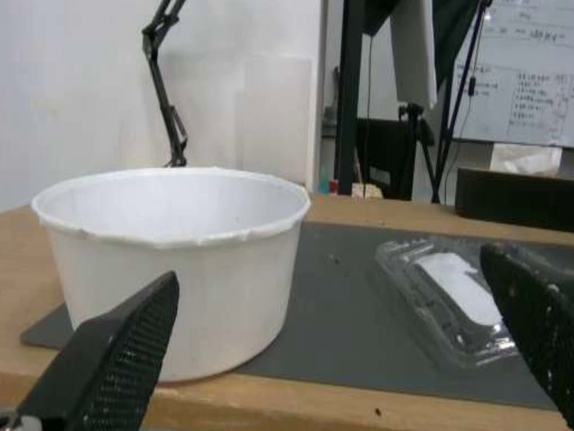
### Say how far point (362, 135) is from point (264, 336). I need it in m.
Roughly 2.561m.

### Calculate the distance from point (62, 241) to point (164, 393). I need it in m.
It comes to 0.104m.

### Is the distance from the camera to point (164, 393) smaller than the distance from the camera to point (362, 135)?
yep

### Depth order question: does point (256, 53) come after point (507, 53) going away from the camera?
nope

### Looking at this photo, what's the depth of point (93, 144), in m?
0.932m or so.

